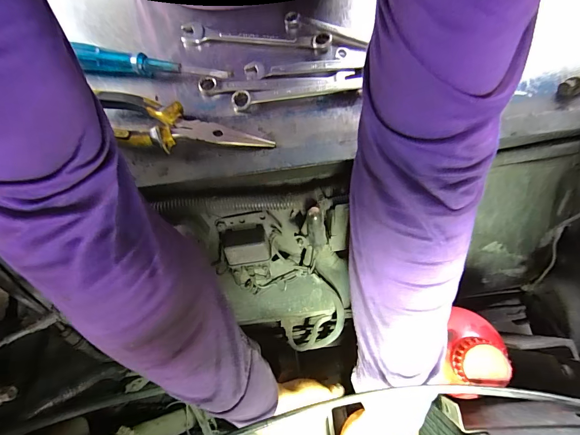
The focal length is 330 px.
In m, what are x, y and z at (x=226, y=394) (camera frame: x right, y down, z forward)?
(-0.055, 0.152, 0.280)

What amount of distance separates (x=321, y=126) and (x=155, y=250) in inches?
8.09

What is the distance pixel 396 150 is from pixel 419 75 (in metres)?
0.05

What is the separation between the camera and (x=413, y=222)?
256mm

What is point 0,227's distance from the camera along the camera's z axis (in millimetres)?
194

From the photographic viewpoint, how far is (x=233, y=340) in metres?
0.29

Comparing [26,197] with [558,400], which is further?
[558,400]

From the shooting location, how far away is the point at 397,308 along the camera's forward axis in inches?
11.26

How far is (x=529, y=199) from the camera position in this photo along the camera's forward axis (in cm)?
38.6

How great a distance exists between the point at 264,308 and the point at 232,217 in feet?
0.52

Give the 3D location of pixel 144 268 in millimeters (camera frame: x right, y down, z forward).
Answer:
(-106, 37, 236)

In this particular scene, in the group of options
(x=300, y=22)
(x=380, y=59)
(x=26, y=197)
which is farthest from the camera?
(x=300, y=22)

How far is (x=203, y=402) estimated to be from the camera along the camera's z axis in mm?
281

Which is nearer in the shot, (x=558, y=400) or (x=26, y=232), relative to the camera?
(x=26, y=232)

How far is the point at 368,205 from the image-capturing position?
278 mm

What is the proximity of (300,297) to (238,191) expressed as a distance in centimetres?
19.0

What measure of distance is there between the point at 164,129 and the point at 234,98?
0.264 ft

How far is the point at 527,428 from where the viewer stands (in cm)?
27.7

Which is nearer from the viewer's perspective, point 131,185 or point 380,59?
point 380,59

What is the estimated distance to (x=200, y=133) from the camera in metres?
0.33

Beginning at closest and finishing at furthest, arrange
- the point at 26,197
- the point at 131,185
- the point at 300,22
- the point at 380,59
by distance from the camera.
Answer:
the point at 26,197 < the point at 380,59 < the point at 131,185 < the point at 300,22

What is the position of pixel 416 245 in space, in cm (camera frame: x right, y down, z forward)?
(10.3, 2.3, 26.3)

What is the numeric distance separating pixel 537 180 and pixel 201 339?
1.284 feet
